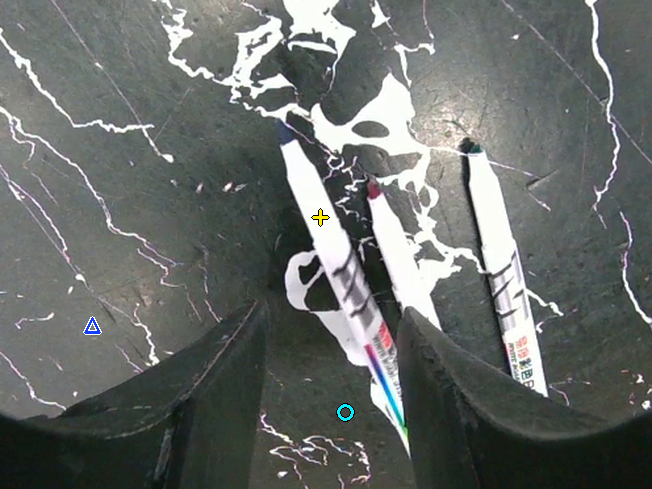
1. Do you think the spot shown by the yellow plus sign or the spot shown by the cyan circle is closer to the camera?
The spot shown by the yellow plus sign
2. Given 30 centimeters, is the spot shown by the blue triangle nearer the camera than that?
Yes
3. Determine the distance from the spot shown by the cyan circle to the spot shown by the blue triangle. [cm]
About 8.8 centimeters
